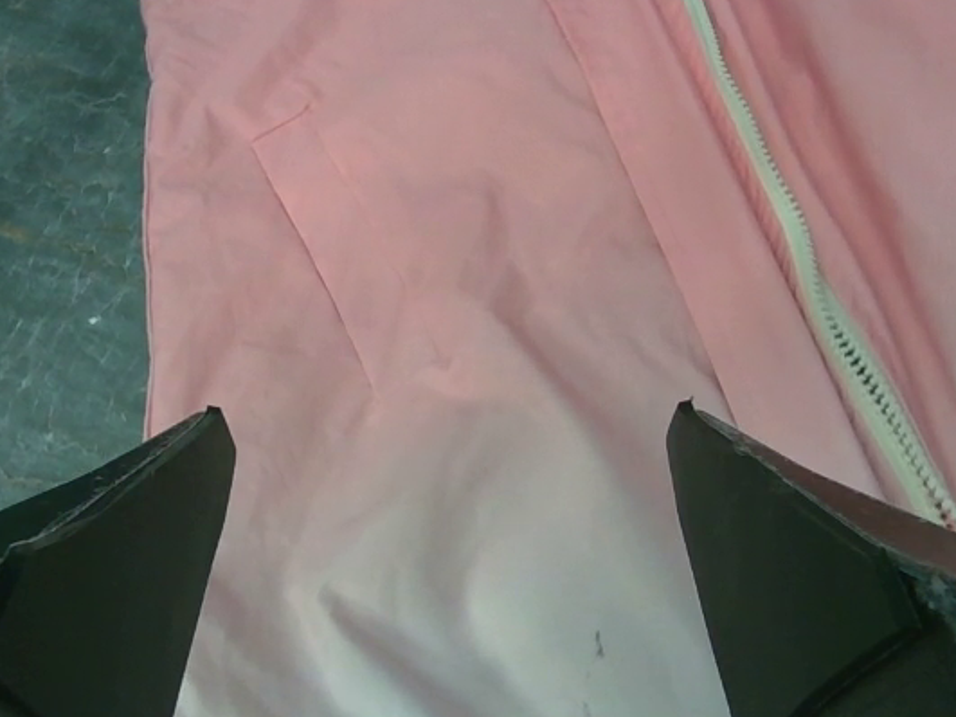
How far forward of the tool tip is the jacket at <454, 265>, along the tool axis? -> 5.7 in
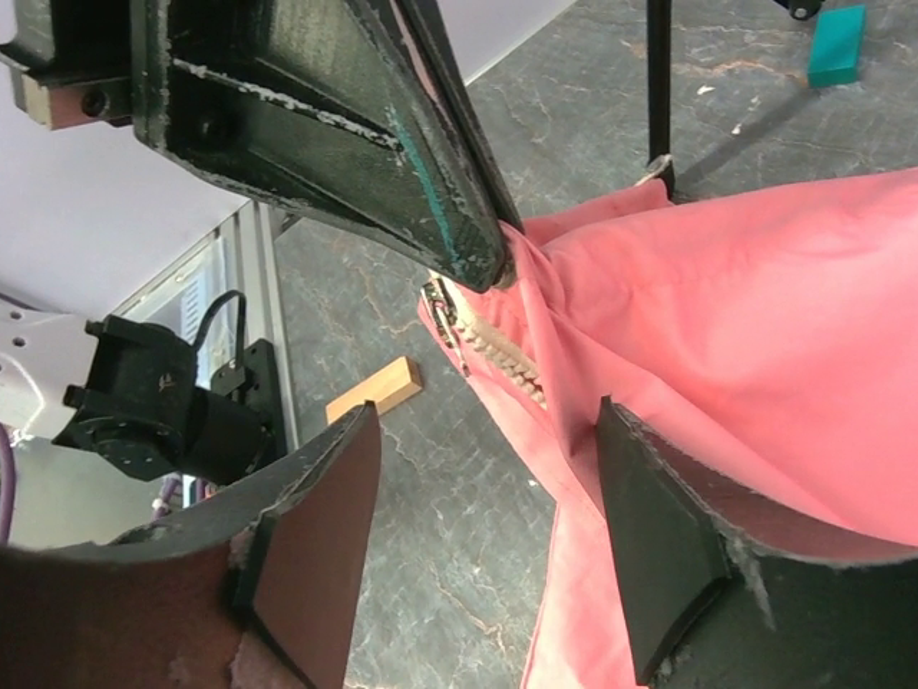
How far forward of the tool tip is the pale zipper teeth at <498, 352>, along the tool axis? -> 0.7 in
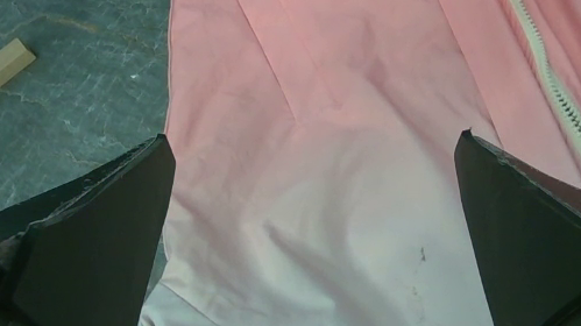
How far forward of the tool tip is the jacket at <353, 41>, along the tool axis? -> 7.3 in
